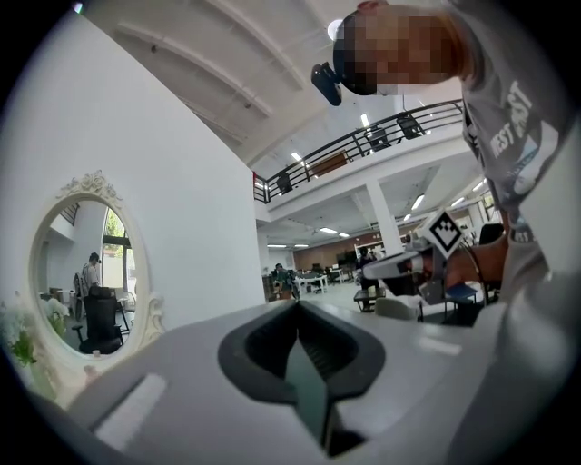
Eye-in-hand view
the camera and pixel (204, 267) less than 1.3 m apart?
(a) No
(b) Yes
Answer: b
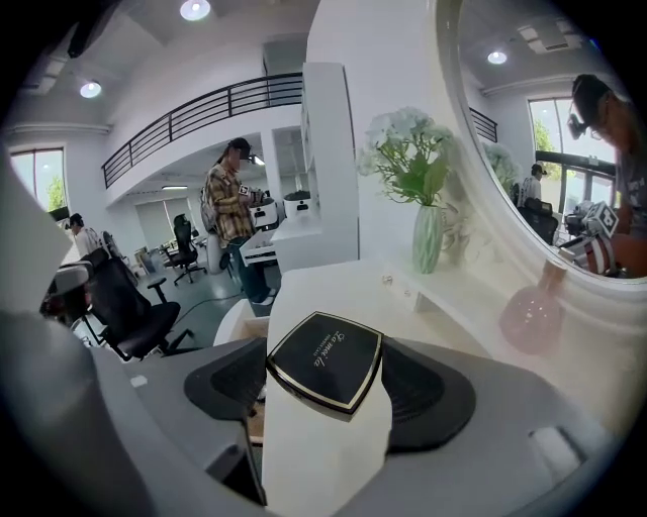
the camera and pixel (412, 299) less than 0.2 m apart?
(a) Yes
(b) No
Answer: b
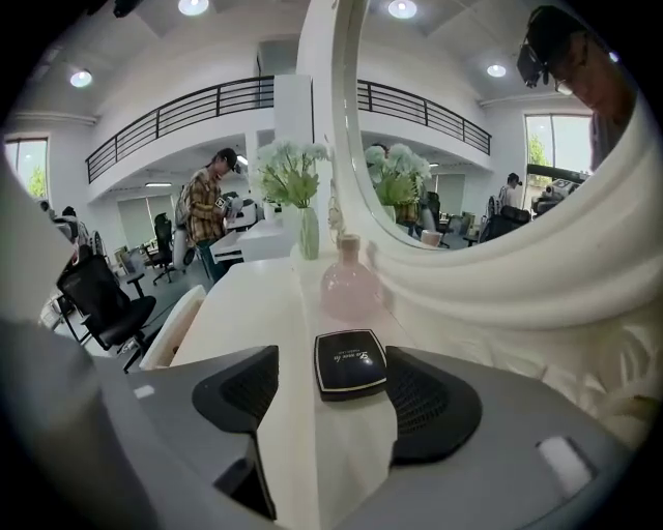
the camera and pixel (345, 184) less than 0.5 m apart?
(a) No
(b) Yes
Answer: b
